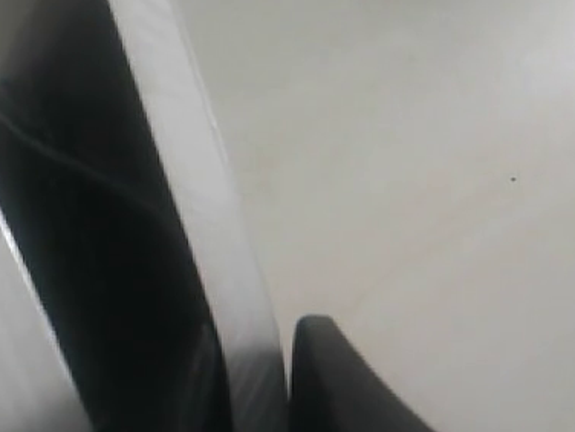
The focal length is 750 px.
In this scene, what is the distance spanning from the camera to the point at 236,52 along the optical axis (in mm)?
351

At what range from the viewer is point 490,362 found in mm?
391

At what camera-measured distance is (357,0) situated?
38.3cm

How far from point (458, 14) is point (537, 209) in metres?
0.113

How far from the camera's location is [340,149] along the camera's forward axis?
36.8 cm

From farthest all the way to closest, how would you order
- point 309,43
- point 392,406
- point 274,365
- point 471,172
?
point 471,172 → point 309,43 → point 274,365 → point 392,406

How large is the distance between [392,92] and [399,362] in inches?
5.29

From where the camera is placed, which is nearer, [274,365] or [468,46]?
[274,365]

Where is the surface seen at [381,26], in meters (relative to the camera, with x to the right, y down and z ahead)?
(0.048, -0.097, 0.387)

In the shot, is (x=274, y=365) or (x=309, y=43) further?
(x=309, y=43)

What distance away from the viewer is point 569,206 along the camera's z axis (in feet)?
1.394

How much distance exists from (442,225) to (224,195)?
11.19 inches

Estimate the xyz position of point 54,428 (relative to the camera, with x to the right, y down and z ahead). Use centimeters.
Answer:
(-3.1, 2.8, 10.0)

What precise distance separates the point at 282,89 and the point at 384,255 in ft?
0.311

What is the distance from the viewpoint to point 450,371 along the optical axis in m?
0.380

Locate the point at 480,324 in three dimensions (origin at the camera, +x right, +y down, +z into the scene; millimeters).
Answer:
(98, 55, 391)

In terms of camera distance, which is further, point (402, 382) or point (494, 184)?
point (494, 184)

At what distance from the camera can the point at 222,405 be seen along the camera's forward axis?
0.112m

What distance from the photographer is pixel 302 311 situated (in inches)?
13.76

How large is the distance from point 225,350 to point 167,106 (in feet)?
0.126

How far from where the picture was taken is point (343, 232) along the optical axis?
0.364 meters

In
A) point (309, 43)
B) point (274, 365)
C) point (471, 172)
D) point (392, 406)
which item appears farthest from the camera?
point (471, 172)

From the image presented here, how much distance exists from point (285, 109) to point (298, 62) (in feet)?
0.083
